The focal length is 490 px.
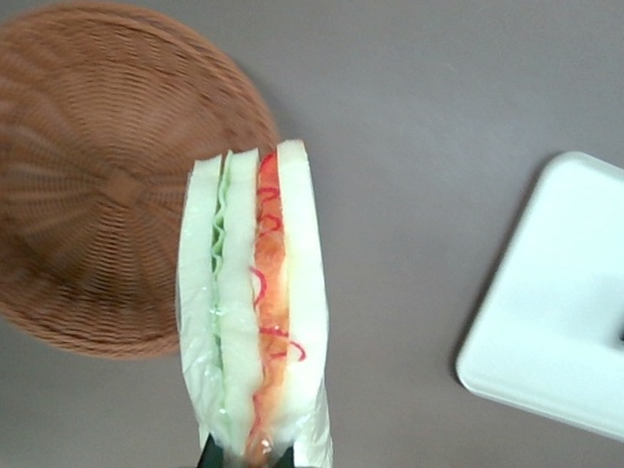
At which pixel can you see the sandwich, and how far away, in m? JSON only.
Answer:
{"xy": [255, 310], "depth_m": 0.134}

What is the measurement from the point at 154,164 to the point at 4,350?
24.9 cm

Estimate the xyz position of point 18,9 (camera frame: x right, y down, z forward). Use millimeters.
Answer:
(-250, -191, 421)

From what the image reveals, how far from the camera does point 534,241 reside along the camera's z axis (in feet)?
1.590

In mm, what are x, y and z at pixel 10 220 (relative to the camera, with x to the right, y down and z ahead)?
(-273, -12, 440)

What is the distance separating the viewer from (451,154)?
0.465 metres

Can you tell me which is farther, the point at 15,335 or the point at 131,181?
the point at 15,335

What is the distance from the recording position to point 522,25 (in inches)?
17.48

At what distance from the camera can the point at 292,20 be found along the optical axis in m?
0.434

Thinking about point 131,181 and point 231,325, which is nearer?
point 231,325

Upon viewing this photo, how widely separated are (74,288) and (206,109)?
213 millimetres

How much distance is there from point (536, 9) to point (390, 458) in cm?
47.8

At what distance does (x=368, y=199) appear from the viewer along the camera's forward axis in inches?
18.50

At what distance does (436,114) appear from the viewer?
1.497 ft

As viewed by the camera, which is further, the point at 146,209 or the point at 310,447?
the point at 146,209

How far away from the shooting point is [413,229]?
18.82 inches

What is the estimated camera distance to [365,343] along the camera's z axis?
0.500 m

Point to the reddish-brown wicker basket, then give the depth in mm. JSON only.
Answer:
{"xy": [66, 186], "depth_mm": 438}

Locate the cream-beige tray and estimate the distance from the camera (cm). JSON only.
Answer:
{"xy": [589, 323], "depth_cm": 50.7}
